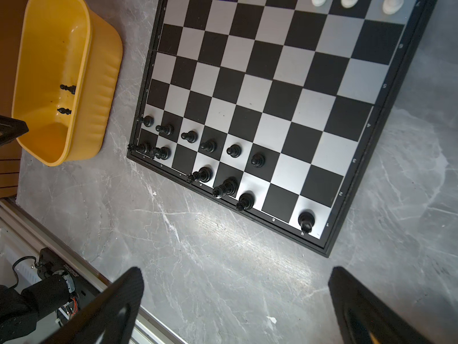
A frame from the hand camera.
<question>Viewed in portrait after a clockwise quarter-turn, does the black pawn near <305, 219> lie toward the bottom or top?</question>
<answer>Bottom.</answer>
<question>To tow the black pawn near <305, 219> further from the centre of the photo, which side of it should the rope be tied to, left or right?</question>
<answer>Right.</answer>
